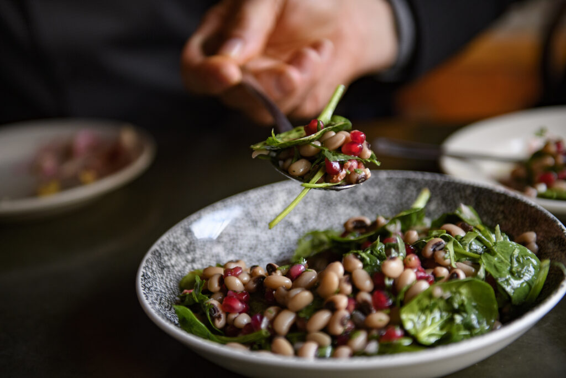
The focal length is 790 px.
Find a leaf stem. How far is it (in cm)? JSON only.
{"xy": [297, 199], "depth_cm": 33.9}
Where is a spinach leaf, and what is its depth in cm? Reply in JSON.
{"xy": [451, 312], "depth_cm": 29.4}
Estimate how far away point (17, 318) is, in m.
0.38
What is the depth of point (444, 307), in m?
0.29
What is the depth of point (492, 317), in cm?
29.6
